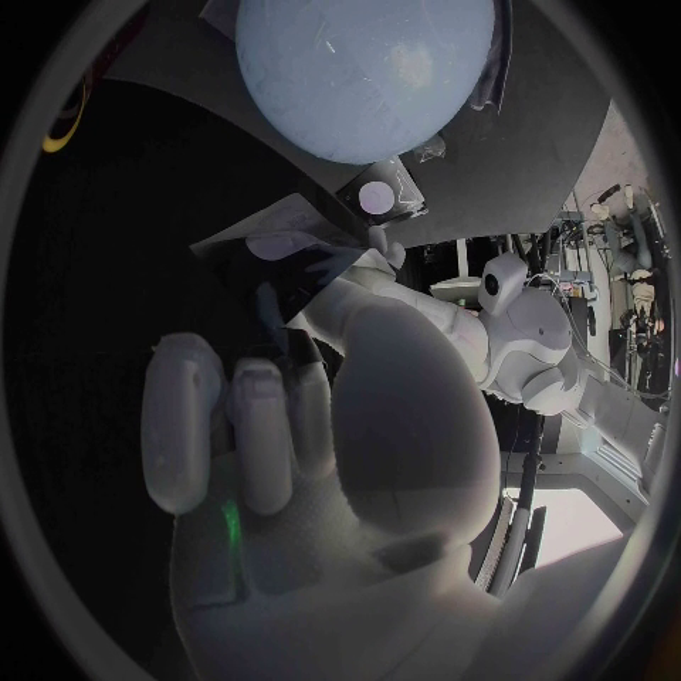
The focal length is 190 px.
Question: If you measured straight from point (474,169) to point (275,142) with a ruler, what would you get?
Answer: It's about 38.4 centimetres.

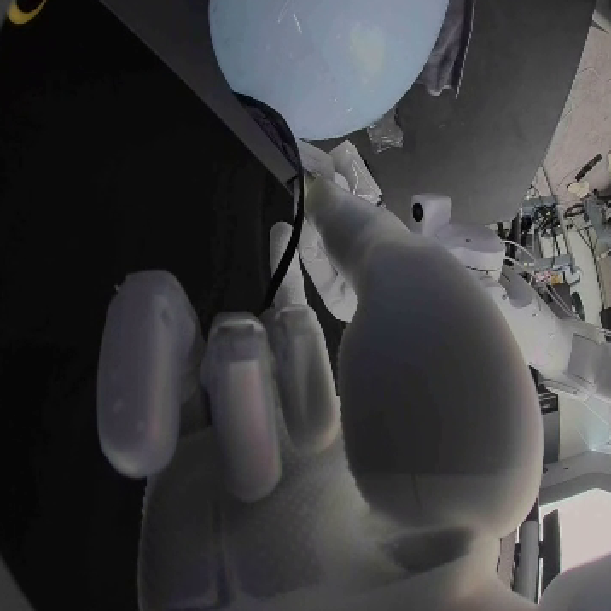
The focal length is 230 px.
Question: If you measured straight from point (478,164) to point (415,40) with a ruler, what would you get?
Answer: It's about 40.4 centimetres.

